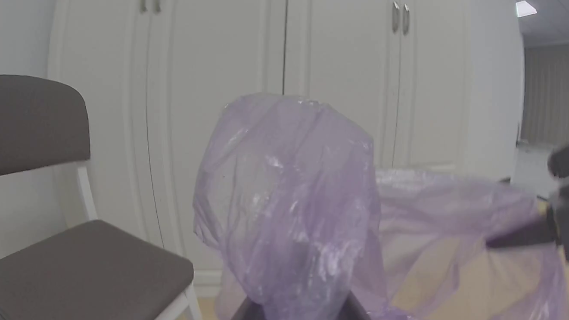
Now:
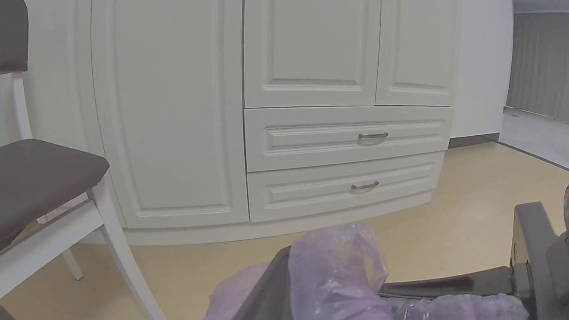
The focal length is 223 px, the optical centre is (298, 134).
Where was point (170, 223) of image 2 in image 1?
[214, 283]
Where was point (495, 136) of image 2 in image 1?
[507, 181]
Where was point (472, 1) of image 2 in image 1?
[482, 55]
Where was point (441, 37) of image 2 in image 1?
[451, 118]
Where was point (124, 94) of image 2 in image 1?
[179, 183]
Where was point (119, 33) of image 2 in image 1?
[174, 132]
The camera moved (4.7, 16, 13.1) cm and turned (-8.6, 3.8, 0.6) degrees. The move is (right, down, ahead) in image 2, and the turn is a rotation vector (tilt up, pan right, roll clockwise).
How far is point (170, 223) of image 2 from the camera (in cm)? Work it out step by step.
In image 1: (214, 283)
Lens distortion: too large to triangulate
Estimated depth: about 60.3 cm
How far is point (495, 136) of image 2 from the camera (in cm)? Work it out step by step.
In image 1: (507, 181)
Lens distortion: too large to triangulate
Estimated depth: about 184.9 cm
